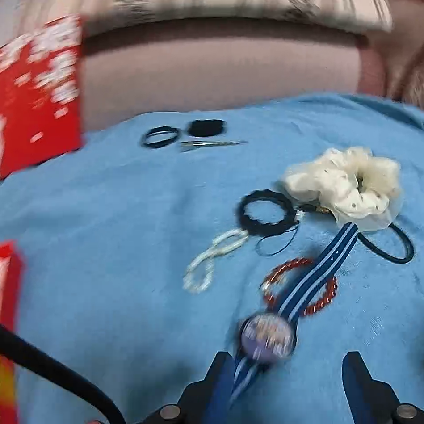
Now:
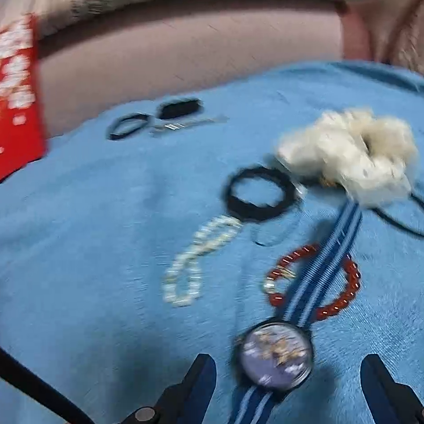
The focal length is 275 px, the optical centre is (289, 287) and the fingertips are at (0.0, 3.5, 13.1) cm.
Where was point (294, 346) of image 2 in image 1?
[281, 333]
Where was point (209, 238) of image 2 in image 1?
[222, 244]
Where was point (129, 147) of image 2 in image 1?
[160, 156]
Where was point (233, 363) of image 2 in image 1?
[233, 340]
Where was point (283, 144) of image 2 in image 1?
[290, 173]
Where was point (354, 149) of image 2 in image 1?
[347, 184]
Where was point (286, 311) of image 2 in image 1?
[279, 307]
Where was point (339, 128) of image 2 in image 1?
[337, 165]
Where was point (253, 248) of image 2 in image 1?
[255, 256]
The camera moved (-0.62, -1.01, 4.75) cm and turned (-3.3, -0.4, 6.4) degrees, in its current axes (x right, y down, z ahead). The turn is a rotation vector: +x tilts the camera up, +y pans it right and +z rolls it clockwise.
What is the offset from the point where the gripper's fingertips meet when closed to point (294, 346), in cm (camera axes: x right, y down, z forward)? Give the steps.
In image 1: (281, 333)
Lens distortion: small
Without the rotation = (281, 333) rotated by (3.3, 0.4, -6.4) degrees = (287, 317)
Shift in y = 317 - 346 = -29 px
Pixels from centre = 317 - 287 = 30 px
Depth = (focal length · move down - pixels from centre · move ahead) / shift = (275 · (-1.01) - 30 · 4.75) / (-29) = (-277.75 - 142.5) / (-29) = -420.25 / (-29) = 14.5 cm
Right of the camera = (x - centre x) · depth / focal length = (294 - 289) · 14.5 / 275 = 0.3 cm
Down from the camera = (y - centre y) · depth / focal length = (346 - 287) · 14.5 / 275 = 3.1 cm
From the fingertips = (right, down, depth) - fingertips = (0.3, 3.1, 14.5) - (0.0, 3.5, 13.1) = (0.3, -0.4, 1.4) cm
Between the fingers? maybe
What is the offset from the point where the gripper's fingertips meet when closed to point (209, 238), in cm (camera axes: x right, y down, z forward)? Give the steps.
In image 1: (222, 244)
Lens distortion: small
Without the rotation = (222, 244) rotated by (3.3, 0.4, -6.4) degrees = (218, 235)
Shift in x = 218 - 209 = 9 px, too small to triangulate
Depth ≈ 17.5 cm
Right of the camera ≈ -5.3 cm
Down from the camera ≈ -3.3 cm
From the fingertips = (right, down, depth) - fingertips = (-5.3, -3.3, 17.5) - (0.0, 3.5, 13.1) = (-5.3, -6.8, 4.4) cm
Between the fingers? no
